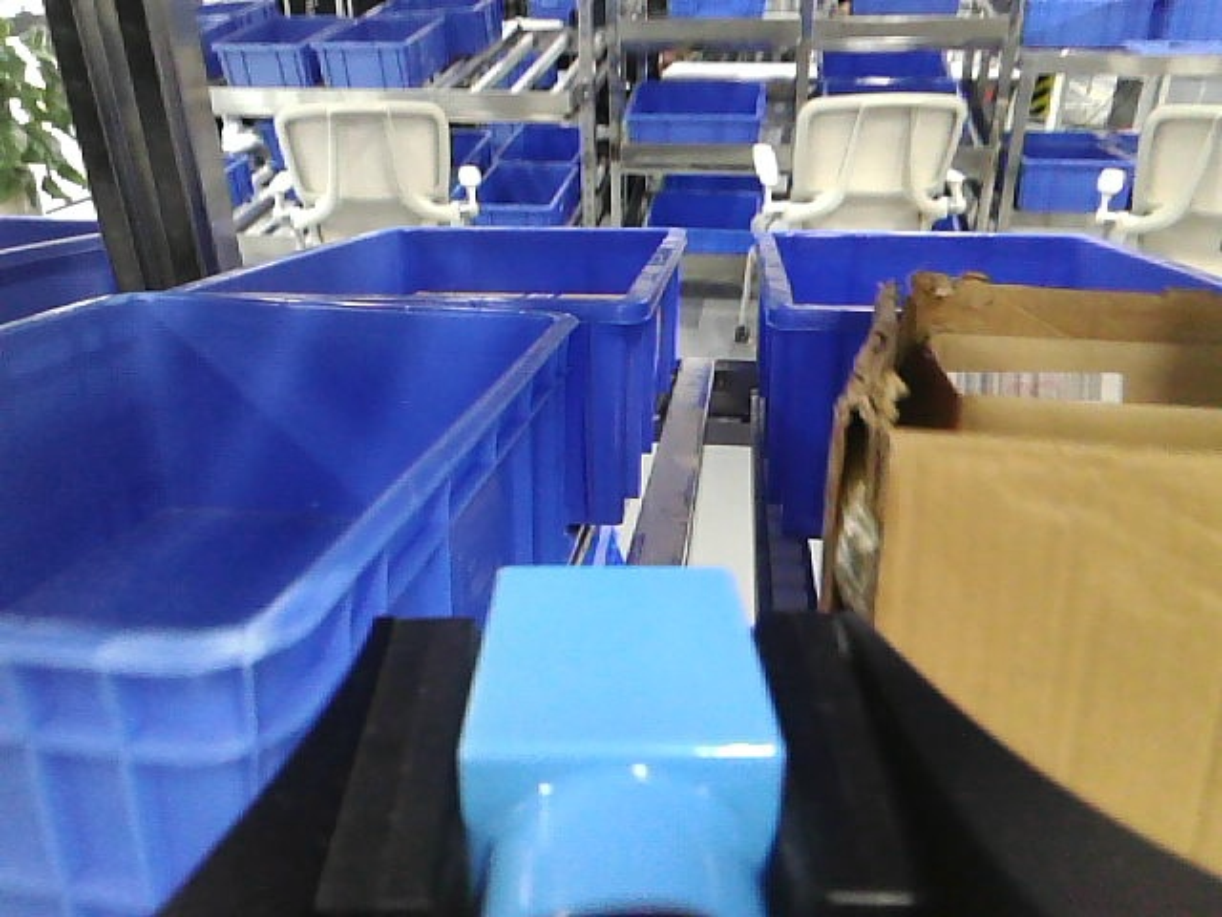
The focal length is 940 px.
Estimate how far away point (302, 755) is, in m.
0.084
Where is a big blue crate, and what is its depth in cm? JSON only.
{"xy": [825, 277], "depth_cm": 99.6}
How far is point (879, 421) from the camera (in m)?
0.320
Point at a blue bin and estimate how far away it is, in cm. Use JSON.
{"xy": [239, 478], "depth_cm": 67.9}
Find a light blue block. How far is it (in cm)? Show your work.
Position in the image: (621, 753)
Edges: (461, 742), (781, 742)
Size in pixels = 781 - 461 = 320 px
True size ≈ 2.9 cm
Distance from the camera = focal length · true size / size in pixels = 940 · 2.9 / 320 = 8.5 cm
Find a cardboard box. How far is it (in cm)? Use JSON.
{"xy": [1028, 543], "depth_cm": 30.0}
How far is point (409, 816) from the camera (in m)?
0.078
